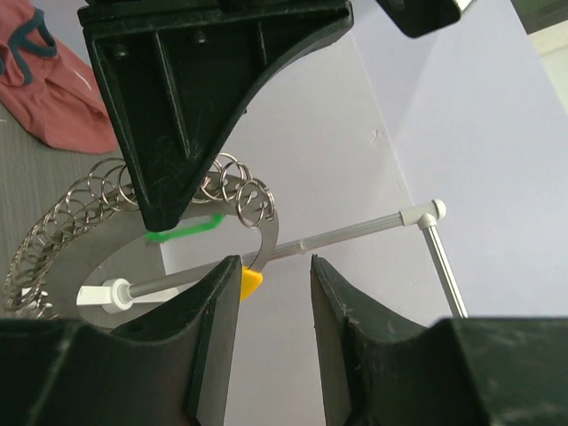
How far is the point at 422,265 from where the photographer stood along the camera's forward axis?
713 millimetres

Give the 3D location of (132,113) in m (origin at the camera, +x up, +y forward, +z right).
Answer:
(0.041, 0.137, -0.058)

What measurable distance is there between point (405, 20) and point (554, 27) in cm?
90.7

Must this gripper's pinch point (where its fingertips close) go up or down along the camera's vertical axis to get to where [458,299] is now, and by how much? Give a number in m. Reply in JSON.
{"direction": "down", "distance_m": 0.094}

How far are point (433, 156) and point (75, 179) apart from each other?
2.332ft

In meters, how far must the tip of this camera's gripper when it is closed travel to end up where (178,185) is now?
0.052

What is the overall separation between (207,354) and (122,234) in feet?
0.345

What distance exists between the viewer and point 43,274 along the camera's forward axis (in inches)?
6.49

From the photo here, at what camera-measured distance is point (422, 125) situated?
2.487 ft

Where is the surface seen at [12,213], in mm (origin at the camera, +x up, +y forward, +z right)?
(5, 483, -373)

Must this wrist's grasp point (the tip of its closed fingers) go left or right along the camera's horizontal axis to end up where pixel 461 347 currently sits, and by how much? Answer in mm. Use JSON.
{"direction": "right", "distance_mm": 19}

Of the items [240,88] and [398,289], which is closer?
[240,88]

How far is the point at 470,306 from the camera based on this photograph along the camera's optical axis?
26.85 inches

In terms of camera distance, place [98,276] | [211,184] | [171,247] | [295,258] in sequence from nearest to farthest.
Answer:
[211,184] < [98,276] < [295,258] < [171,247]

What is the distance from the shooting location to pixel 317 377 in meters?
0.726

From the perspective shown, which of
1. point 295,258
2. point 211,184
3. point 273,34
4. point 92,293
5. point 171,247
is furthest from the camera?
point 171,247

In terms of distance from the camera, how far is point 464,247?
27.63 inches

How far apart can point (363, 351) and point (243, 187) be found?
0.399ft

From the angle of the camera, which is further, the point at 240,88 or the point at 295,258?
the point at 295,258

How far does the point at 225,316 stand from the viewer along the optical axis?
106 mm

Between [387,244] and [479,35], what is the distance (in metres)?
0.504

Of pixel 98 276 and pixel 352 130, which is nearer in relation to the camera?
pixel 98 276

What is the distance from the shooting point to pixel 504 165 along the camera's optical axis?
2.328 feet

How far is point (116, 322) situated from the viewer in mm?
608

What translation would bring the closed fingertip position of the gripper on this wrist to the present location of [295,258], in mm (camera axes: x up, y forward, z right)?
(-75, 626, 37)

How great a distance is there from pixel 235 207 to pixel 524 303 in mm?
719

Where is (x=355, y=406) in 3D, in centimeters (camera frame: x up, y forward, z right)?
(-3.8, 7.0, 1.5)
